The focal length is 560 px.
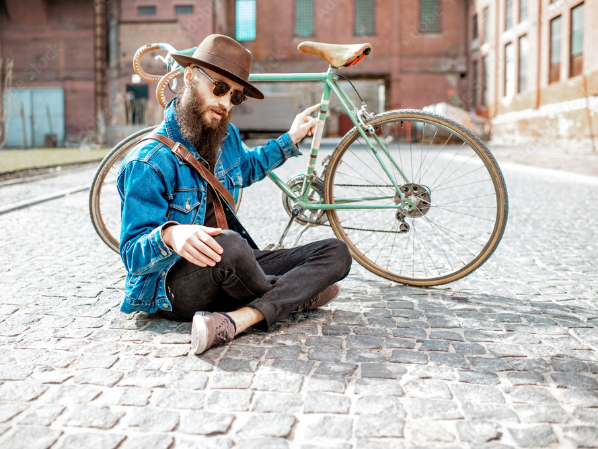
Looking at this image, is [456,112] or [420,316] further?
[456,112]

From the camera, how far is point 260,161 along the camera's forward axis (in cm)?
318

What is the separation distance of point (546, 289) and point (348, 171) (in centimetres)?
835

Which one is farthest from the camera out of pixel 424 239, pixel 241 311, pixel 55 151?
pixel 55 151

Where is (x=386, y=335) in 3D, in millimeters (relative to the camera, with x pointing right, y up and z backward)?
(400, -509, -2575)

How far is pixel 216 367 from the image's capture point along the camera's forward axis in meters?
2.20

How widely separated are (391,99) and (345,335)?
3102 cm

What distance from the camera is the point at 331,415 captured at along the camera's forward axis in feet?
6.00

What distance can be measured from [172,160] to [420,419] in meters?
1.51

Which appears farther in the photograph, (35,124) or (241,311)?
(35,124)

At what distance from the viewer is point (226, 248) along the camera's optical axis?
2337 millimetres

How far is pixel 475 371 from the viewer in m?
2.19

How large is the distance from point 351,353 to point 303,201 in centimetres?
127

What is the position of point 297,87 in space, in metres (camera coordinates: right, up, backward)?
(-0.09, 8.13, -33.35)

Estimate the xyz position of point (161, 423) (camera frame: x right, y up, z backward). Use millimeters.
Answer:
(-438, -630, -1767)

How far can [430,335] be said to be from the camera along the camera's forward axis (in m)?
2.59

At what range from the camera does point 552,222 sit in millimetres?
5706

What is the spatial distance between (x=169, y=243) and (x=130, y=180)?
39cm

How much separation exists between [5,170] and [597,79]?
1674 centimetres

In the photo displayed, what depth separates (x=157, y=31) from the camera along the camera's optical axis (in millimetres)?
29465

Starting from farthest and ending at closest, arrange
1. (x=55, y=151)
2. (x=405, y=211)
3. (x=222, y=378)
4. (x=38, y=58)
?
(x=38, y=58)
(x=55, y=151)
(x=405, y=211)
(x=222, y=378)

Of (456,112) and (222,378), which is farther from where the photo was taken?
(456,112)

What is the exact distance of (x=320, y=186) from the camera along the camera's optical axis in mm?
3430
